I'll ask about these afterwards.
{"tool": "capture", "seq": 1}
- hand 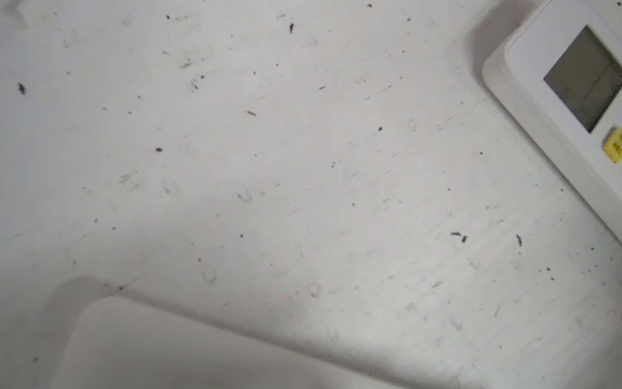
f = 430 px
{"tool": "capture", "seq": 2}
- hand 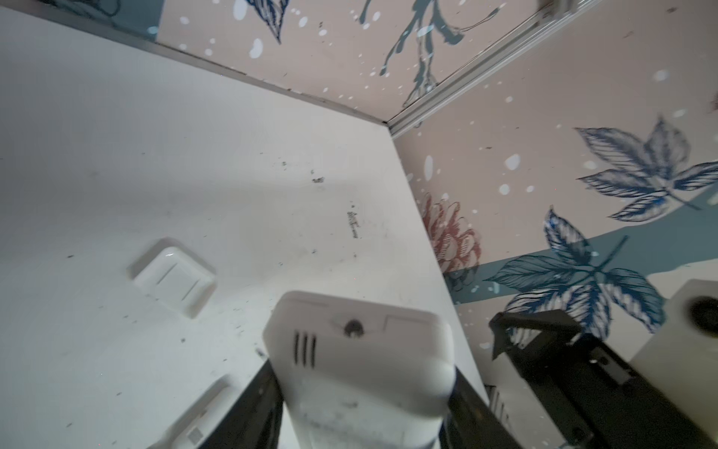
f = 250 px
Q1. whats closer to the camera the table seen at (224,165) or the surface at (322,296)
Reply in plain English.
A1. Closer: the surface at (322,296)

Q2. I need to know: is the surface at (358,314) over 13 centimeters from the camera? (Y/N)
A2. N

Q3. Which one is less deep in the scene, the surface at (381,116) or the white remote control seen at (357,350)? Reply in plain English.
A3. The white remote control seen at (357,350).

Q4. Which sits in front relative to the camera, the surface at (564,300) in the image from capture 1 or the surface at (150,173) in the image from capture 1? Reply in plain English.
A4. The surface at (150,173) in the image from capture 1, it seems.

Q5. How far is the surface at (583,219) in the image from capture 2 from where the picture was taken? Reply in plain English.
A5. 52.7 centimeters from the camera.

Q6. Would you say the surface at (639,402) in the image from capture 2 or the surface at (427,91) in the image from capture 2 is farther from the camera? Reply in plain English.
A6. The surface at (427,91) in the image from capture 2 is further.

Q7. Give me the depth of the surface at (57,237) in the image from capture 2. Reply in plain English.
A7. That's 17.8 centimeters.

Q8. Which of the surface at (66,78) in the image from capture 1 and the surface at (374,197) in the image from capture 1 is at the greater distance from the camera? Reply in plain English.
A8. the surface at (374,197) in the image from capture 1

